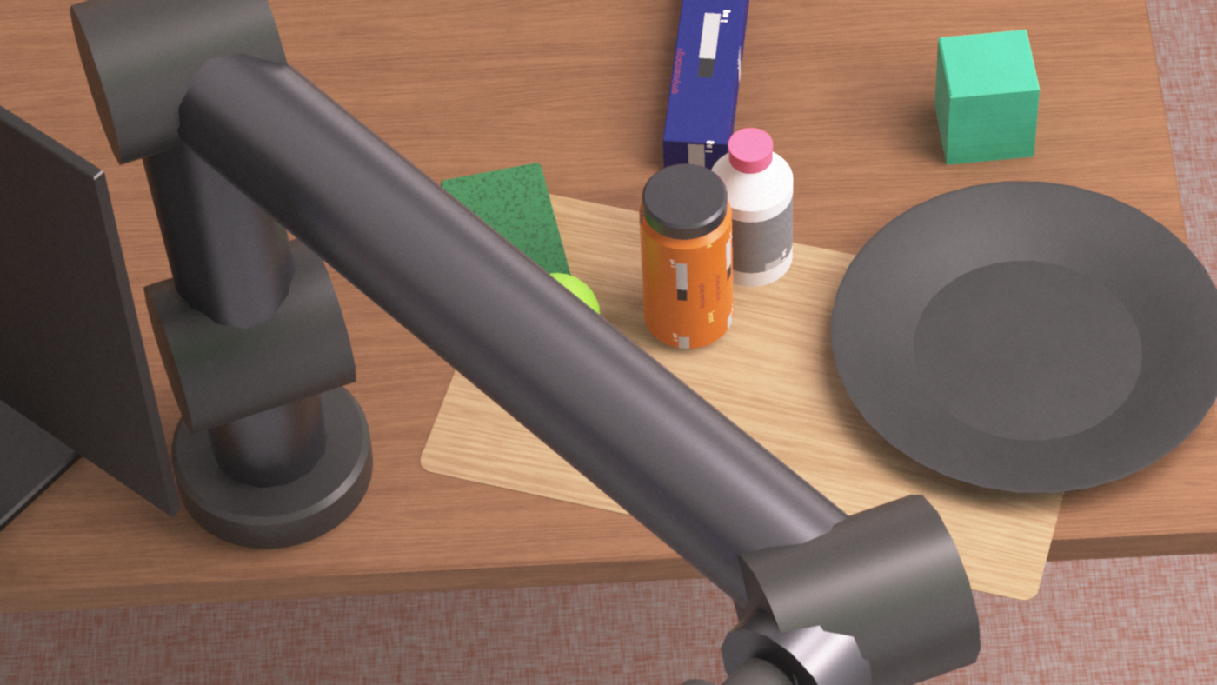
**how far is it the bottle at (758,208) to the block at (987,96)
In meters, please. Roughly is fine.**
0.2

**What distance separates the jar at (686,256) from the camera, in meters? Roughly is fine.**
2.4

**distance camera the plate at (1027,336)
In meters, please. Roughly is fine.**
2.5

